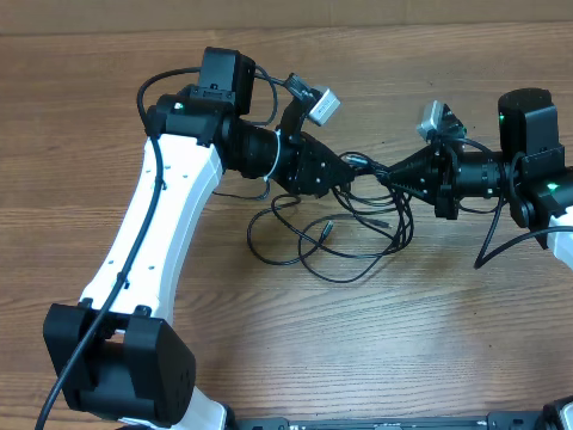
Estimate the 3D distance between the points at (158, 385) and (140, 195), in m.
0.16
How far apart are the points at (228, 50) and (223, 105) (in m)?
0.10
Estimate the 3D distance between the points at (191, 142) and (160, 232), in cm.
9.6
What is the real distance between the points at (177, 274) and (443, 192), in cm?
31.6
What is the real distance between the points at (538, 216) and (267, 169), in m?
0.31
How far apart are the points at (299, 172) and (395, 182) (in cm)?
14.5
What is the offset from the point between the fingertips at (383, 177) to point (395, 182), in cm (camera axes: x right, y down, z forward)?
1.5, 0.7, -0.6
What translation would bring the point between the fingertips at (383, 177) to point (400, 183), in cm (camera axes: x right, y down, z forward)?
2.2, 0.8, -0.6
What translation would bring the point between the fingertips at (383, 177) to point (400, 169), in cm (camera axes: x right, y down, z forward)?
2.1, -1.0, -1.6
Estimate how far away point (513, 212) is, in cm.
60.5
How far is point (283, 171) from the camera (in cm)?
64.9
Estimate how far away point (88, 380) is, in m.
0.43
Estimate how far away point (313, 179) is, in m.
0.67
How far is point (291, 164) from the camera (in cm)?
64.6
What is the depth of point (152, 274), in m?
0.44
